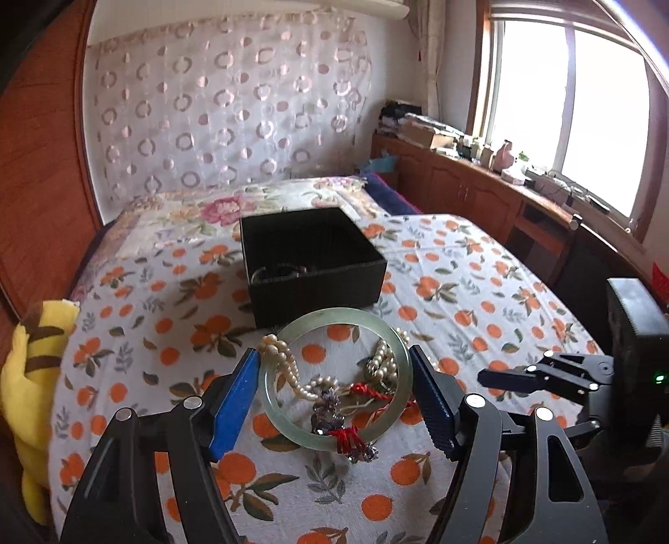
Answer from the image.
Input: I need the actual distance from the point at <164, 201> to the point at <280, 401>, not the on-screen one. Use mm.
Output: 1308 millimeters
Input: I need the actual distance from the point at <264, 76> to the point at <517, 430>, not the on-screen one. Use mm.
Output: 2180 millimeters
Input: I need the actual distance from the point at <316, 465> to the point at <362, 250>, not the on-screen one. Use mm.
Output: 210 millimeters
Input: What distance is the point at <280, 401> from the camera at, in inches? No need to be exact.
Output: 7 inches
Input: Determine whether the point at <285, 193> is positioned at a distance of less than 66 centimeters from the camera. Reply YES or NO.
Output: NO
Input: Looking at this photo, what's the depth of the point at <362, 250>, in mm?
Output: 274 millimeters
